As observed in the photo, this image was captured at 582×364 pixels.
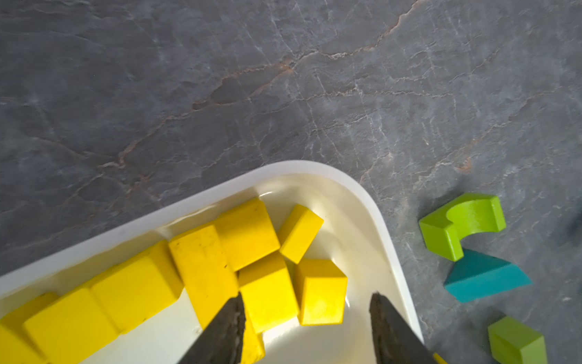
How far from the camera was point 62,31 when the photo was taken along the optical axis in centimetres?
14.2

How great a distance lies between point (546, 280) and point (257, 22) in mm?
368

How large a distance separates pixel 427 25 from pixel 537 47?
0.13 metres

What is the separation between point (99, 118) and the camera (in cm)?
14.8

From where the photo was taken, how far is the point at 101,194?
0.492 feet

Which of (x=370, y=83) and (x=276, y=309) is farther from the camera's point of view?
(x=370, y=83)

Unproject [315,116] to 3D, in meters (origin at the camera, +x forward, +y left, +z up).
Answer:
(0.176, -0.020, 0.047)

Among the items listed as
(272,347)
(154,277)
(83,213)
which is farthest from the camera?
(272,347)

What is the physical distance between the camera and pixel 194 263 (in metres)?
0.14

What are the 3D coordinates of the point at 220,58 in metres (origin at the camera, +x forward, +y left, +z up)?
(0.160, 0.047, 0.079)

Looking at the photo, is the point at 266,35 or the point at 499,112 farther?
the point at 499,112

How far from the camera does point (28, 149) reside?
0.465ft

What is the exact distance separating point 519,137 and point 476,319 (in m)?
0.17

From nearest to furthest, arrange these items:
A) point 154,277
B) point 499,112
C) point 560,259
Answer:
point 154,277 → point 499,112 → point 560,259

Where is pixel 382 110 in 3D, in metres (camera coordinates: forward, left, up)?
(0.187, -0.076, 0.055)

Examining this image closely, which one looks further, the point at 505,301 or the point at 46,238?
the point at 505,301

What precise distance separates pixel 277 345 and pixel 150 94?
18.6 centimetres

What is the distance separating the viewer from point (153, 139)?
154 millimetres

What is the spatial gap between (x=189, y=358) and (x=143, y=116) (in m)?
0.14

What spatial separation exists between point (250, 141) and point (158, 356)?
0.15 meters

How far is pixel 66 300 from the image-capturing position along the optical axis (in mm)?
121

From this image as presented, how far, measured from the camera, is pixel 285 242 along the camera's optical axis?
5.63 inches

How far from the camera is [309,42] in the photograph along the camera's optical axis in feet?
0.57
